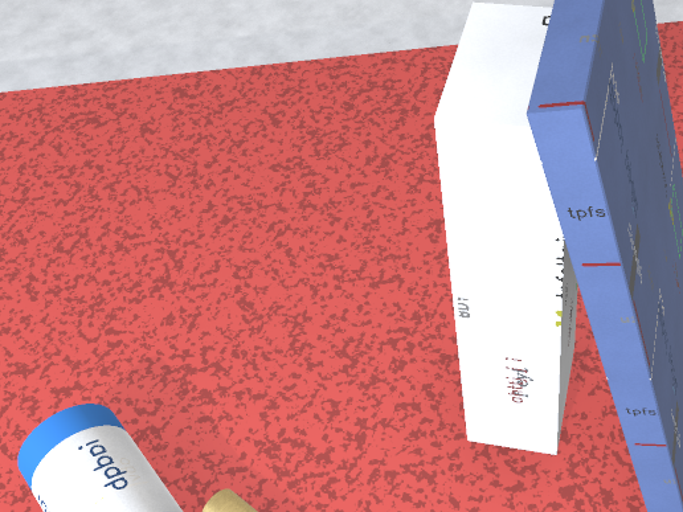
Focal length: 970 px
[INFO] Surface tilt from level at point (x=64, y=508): 40 degrees
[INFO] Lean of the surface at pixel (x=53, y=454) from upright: 73 degrees
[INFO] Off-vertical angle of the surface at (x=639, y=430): 0 degrees
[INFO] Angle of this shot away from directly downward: 42 degrees
